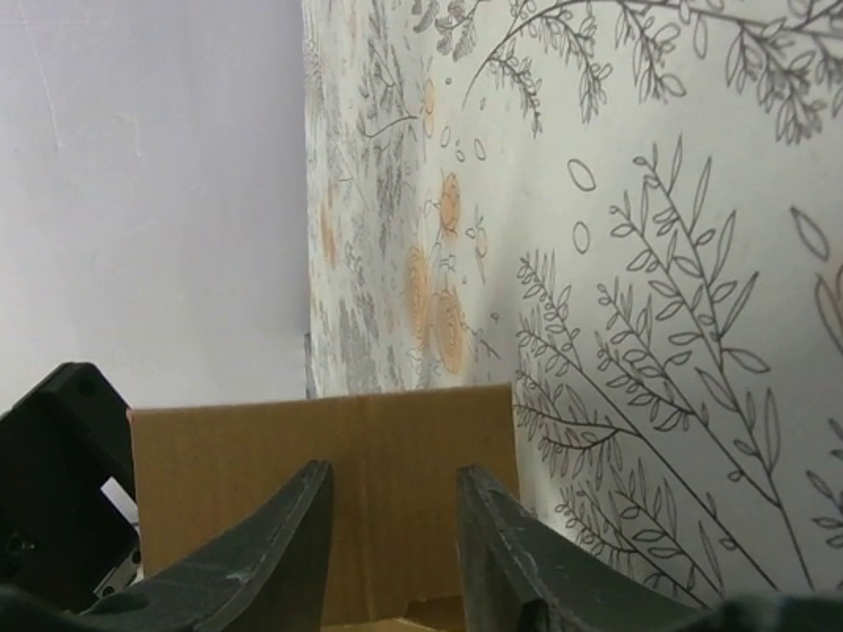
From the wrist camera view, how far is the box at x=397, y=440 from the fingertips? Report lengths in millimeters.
7mm
